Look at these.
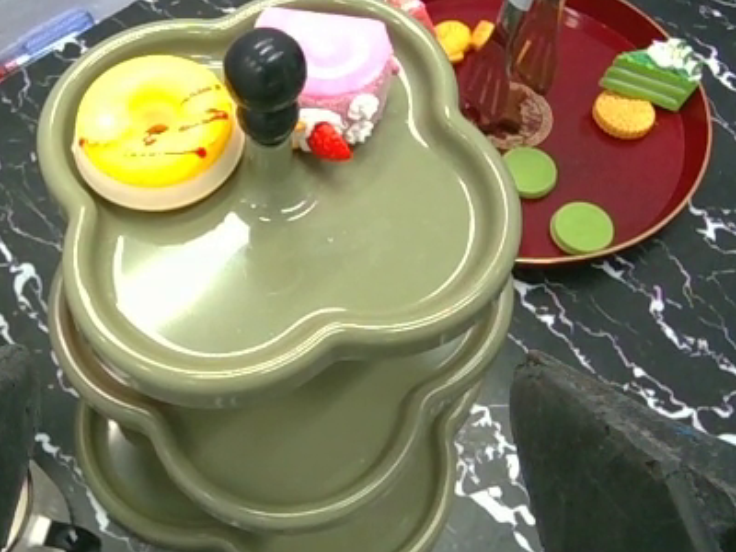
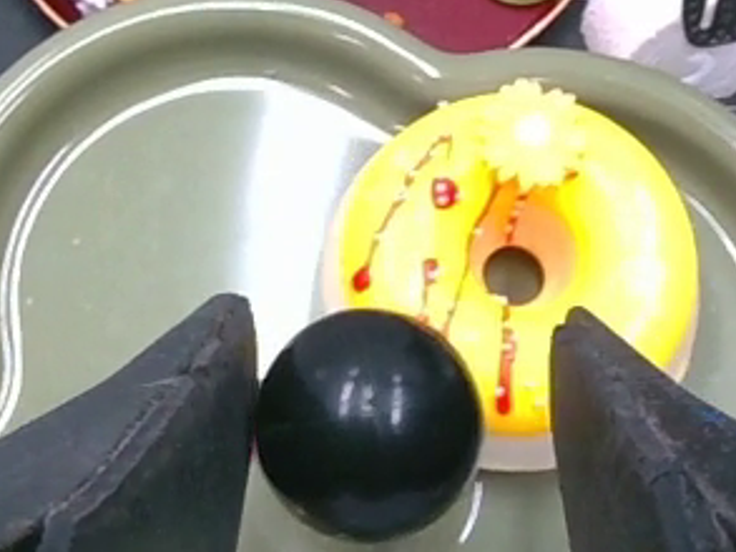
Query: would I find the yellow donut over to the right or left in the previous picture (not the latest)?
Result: Left.
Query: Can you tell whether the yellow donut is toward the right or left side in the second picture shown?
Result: Right.
